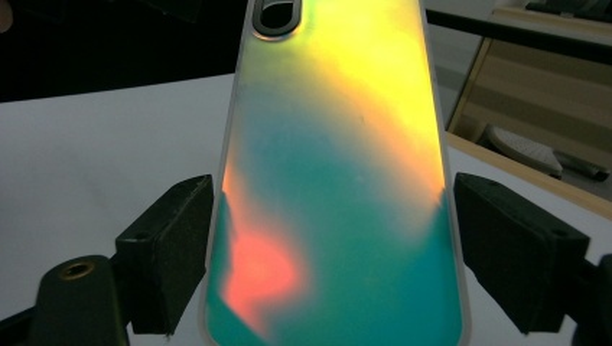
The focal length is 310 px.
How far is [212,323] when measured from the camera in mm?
83

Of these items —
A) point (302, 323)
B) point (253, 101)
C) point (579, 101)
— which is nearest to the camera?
point (302, 323)

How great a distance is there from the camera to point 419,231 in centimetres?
8.7

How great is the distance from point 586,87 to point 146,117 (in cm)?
137.0

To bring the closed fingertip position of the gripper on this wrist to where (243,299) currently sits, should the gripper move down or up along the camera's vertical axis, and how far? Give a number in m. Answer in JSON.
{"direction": "down", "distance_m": 0.028}

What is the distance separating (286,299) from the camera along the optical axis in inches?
3.29

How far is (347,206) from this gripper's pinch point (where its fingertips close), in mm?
23

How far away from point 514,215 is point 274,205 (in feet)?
0.20

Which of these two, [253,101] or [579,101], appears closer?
[253,101]

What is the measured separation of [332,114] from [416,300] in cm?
5.8

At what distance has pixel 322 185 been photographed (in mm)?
92

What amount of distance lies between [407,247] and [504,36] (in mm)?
1106

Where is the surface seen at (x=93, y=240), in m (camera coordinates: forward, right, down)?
(0.219, -0.149, 0.048)

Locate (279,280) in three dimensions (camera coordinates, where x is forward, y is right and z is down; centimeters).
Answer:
(8.5, -0.7, 2.9)

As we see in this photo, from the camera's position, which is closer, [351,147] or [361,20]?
[351,147]

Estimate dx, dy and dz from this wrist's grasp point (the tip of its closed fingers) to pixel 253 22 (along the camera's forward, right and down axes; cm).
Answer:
(0.6, -2.8, -6.4)

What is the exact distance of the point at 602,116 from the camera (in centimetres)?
106.8

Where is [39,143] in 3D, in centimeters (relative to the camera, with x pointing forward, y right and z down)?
(30.4, -26.0, -2.8)

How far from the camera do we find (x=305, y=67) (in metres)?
0.11

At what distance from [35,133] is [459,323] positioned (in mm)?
402

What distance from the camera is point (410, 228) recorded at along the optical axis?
0.285ft

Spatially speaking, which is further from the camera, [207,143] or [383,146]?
[207,143]

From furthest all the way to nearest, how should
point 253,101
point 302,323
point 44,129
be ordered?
point 44,129, point 253,101, point 302,323

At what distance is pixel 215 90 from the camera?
483 millimetres

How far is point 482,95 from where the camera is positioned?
51.94 inches

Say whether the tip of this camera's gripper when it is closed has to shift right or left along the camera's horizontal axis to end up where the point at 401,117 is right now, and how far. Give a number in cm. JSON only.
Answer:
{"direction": "right", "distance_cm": 2.1}

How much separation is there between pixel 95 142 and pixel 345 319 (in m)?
0.34
